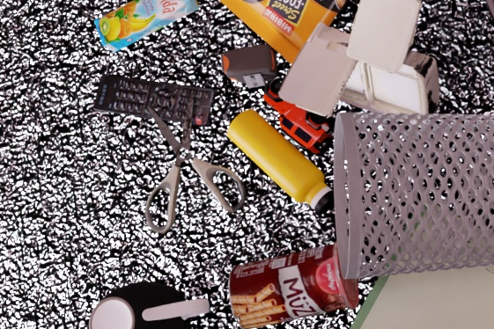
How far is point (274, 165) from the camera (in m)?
0.878
